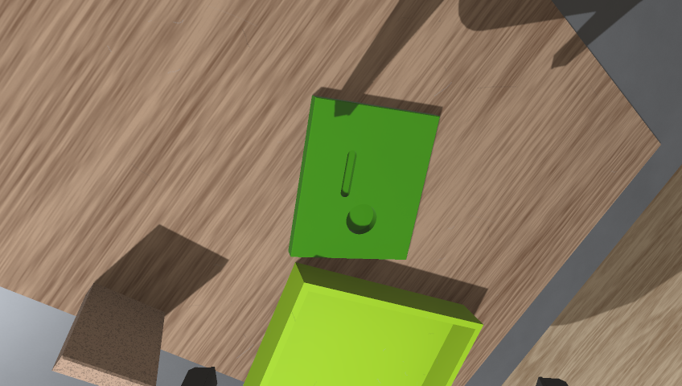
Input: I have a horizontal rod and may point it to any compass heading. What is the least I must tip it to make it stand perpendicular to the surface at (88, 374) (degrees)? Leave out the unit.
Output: 90
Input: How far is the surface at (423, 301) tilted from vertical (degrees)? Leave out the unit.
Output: 0
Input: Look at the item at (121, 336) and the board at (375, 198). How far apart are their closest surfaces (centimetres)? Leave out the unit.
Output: 8
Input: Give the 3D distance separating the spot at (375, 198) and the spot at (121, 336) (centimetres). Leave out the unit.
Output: 15
